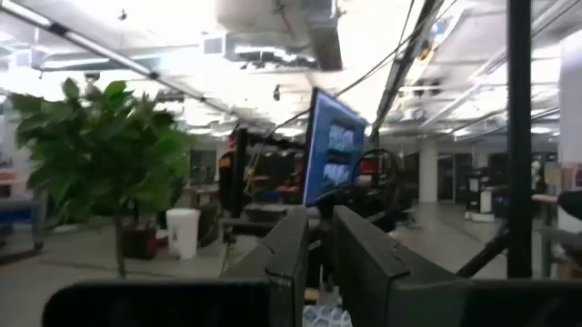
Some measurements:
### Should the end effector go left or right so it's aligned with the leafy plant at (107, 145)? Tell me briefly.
Relative to the gripper, the leafy plant at (107, 145) is on the left.

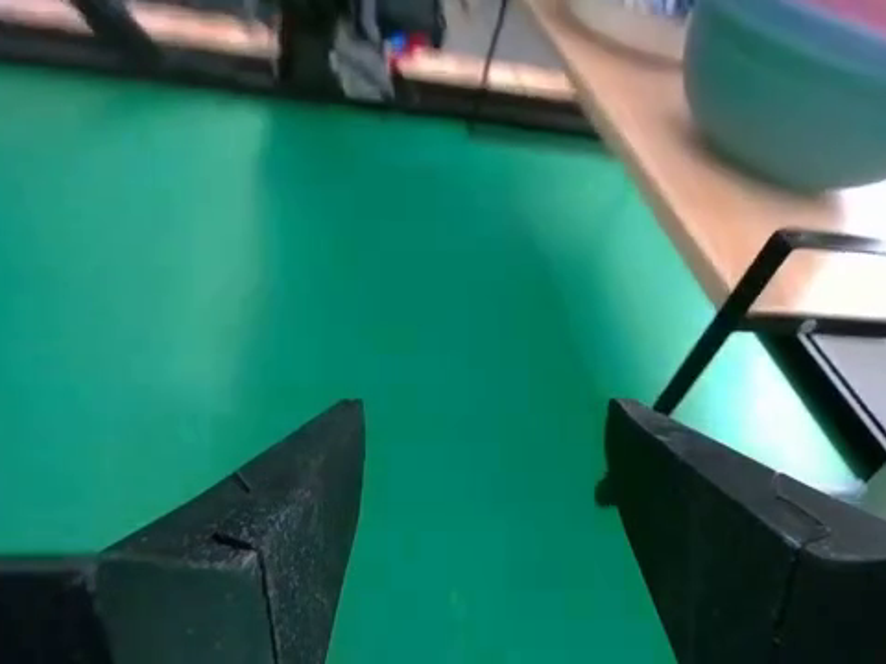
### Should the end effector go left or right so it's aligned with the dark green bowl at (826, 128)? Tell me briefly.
Relative to the gripper, the dark green bowl at (826, 128) is on the right.

